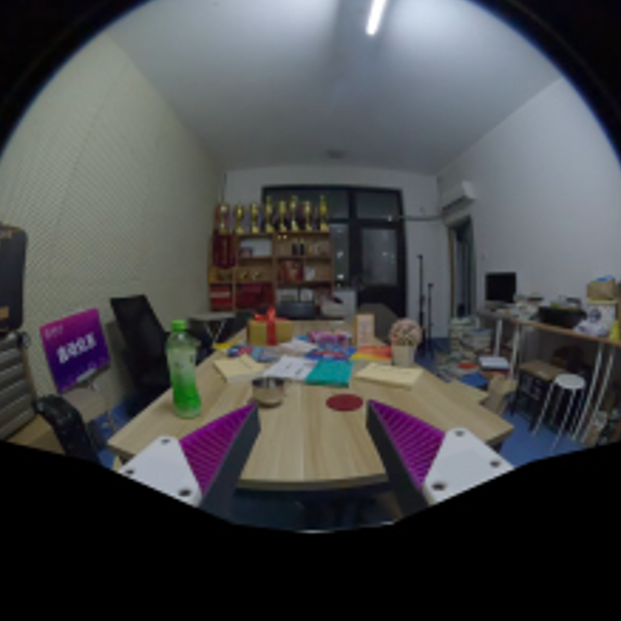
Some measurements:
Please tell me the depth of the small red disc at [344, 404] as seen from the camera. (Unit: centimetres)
56.1 cm
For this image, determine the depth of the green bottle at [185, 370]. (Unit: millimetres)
446 mm
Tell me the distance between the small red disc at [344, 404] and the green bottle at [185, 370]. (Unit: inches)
14.5 in
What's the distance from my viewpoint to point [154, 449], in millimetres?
76 mm
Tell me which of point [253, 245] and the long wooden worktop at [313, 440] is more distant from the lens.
point [253, 245]
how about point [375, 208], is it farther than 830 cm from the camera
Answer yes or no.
no
